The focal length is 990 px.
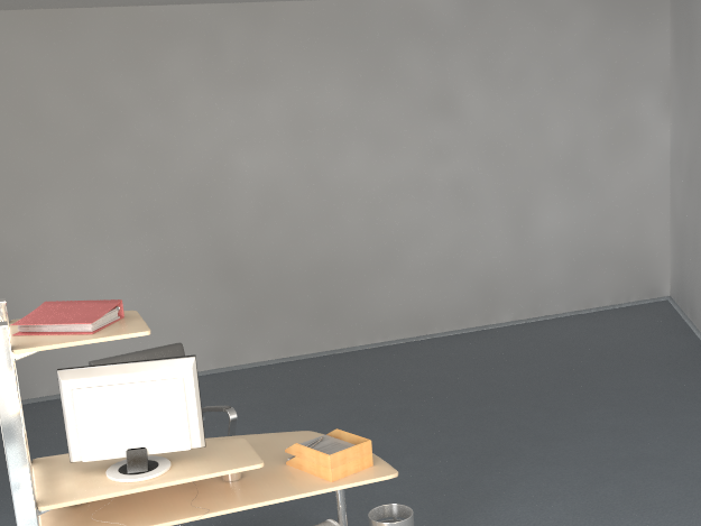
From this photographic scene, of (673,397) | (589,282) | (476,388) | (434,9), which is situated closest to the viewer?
(673,397)

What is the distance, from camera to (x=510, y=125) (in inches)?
356

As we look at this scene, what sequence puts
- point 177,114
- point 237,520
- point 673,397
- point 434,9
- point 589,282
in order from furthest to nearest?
point 589,282 > point 434,9 > point 177,114 > point 673,397 > point 237,520

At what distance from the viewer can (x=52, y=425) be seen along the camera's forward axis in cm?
736

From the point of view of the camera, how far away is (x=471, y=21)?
8.78 metres

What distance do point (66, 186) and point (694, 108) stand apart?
521cm

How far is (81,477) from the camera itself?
3833 millimetres

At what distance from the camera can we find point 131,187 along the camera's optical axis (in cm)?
803

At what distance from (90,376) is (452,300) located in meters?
5.65

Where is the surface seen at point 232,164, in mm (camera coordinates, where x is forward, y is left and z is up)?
(8272, 963, 806)

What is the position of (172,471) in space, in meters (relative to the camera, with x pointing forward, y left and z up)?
(3.82, 0.68, -0.80)

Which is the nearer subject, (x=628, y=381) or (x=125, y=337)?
(x=125, y=337)

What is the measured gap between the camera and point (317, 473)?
4054mm

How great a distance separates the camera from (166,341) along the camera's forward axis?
8.29 m

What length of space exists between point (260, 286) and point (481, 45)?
9.45 ft

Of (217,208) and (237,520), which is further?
(217,208)

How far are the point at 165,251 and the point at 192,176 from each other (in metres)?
0.65

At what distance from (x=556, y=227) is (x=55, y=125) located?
4545 millimetres

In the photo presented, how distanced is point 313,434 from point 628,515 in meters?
1.80

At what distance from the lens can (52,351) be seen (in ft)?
26.3

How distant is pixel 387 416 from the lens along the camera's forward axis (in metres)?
6.98

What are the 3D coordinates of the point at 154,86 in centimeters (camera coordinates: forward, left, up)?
(799, 154, 138)

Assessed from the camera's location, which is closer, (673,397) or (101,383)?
(101,383)
